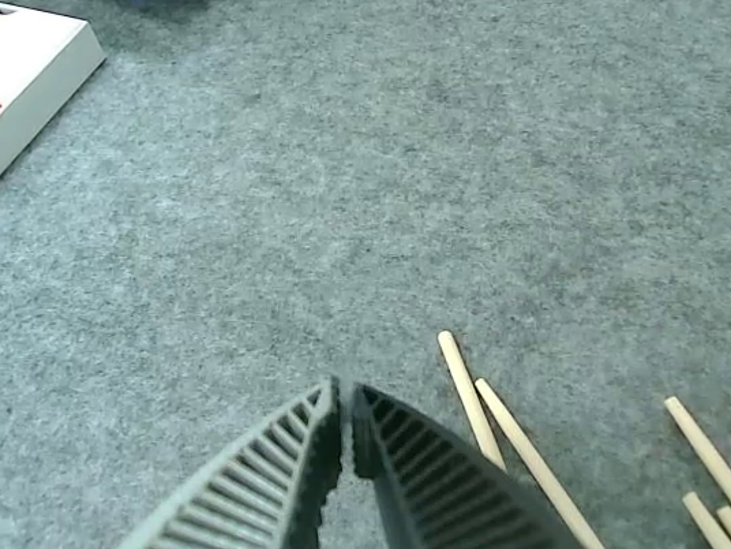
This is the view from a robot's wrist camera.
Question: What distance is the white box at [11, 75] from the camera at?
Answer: Approximately 12.1 in

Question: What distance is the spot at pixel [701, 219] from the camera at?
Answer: Approximately 9.8 in

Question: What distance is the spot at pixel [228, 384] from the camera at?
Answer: Approximately 9.1 in

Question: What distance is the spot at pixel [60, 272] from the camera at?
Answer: Approximately 10.5 in

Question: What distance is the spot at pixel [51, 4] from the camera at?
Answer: Approximately 14.9 in

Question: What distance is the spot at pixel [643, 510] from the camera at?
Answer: Approximately 7.5 in

